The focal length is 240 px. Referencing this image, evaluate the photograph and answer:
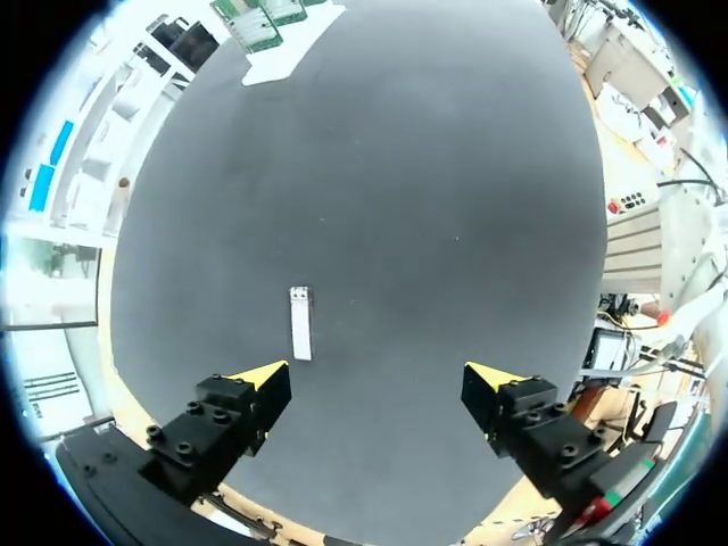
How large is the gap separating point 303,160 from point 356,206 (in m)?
0.070

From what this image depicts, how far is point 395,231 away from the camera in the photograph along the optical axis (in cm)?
17.2

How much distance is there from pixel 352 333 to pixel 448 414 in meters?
0.098

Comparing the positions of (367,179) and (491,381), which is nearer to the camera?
(491,381)

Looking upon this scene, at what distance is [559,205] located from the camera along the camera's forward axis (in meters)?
0.156

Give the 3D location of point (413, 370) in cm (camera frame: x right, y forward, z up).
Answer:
(2.8, 16.2, -6.6)

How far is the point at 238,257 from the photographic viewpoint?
0.187m

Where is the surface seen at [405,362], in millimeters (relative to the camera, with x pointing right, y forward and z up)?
(22, 163, -60)

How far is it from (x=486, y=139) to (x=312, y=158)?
6.05 inches

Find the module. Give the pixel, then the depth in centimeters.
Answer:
(302,324), 17.2 centimeters

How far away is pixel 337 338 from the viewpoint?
171 millimetres

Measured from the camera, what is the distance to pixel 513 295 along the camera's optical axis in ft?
0.516

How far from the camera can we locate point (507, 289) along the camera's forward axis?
15.8 centimetres

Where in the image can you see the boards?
[259, 21]

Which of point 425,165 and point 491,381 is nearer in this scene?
point 491,381

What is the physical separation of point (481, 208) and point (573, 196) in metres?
0.104

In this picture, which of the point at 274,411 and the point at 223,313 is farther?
the point at 223,313

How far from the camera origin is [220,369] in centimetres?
18.2

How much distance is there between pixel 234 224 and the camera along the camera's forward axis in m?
0.191
